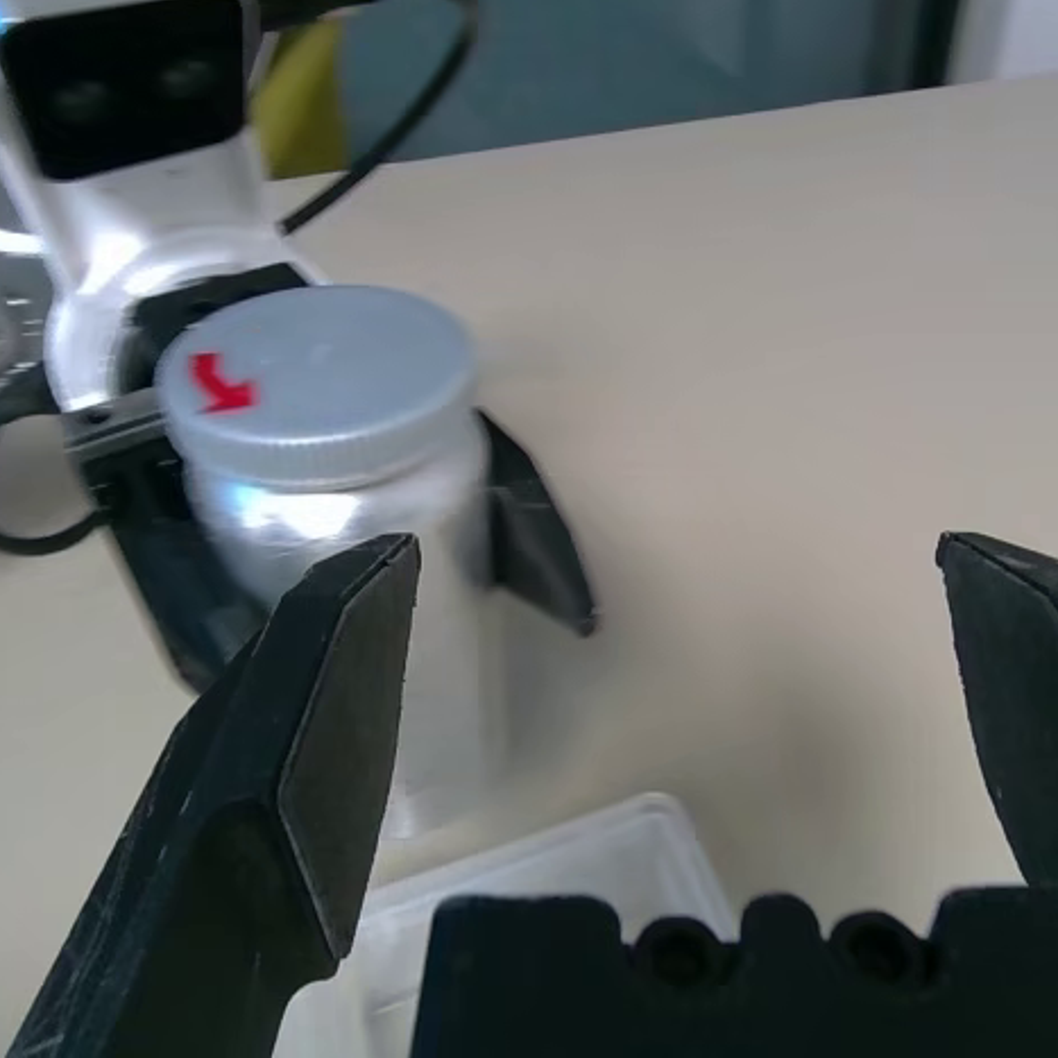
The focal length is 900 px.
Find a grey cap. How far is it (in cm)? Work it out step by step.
Pixel: (359, 356)
Endpoints: (157, 387), (472, 387)
Apparent size = 472 - 157 = 315 px
True size ≈ 5.4 cm
Distance = focal length · true size / apparent size = 900 · 5.4 / 315 = 15.4 cm
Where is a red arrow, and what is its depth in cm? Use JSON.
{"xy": [211, 388], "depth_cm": 15.3}
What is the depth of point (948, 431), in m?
0.40
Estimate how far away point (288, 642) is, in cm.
8.8
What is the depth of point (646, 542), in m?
0.36
